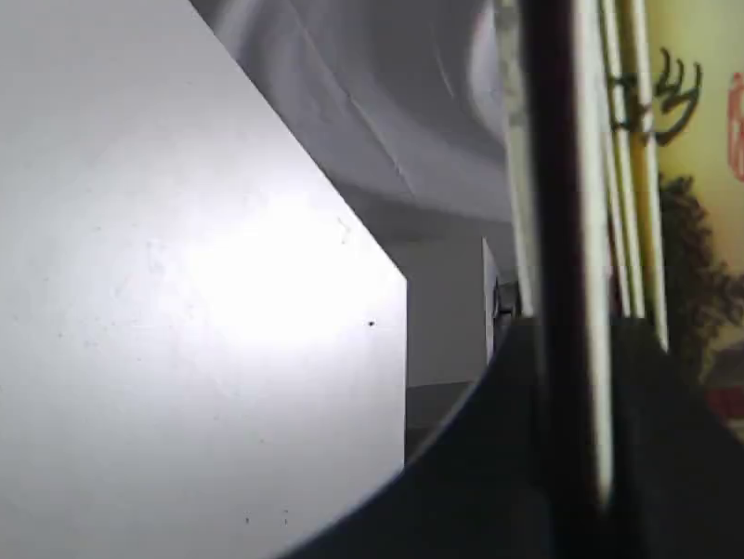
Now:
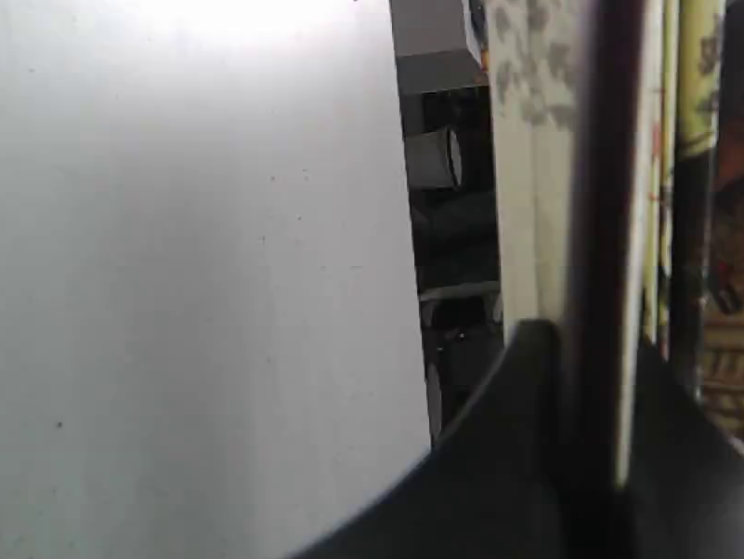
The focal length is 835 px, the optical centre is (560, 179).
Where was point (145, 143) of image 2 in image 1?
[106, 475]
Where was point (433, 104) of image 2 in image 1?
hidden
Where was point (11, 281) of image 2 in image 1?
out of view
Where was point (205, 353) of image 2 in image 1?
out of view
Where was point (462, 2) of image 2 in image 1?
[485, 331]
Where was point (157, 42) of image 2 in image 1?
[147, 362]
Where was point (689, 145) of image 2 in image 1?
moved
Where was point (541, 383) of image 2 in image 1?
on the gripper
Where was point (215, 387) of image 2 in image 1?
out of view
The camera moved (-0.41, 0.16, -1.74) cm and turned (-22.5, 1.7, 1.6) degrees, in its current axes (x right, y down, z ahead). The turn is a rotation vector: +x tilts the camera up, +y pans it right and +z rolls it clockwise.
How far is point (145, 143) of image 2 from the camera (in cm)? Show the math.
In image 1: (106, 475)
Lens distortion: small
Without the rotation = (106, 475) rotated by (22.5, -1.7, -1.6) degrees = (105, 150)
Shift in x = 105 − 145 = -40 px
Pixels from centre = 105 − 560 = -455 px
Depth = (focal length × move right − pixels from centre × move ahead) / shift = (835 × (-0.41) − (-455) × (-1.74)) / (-40) = (-342.35 − 791.7) / (-40) = -1134.05 / (-40) = 28.4 cm
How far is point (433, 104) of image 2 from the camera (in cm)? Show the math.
In image 1: hidden, so can't triangulate
Depth by eye ≈ 336.4 cm
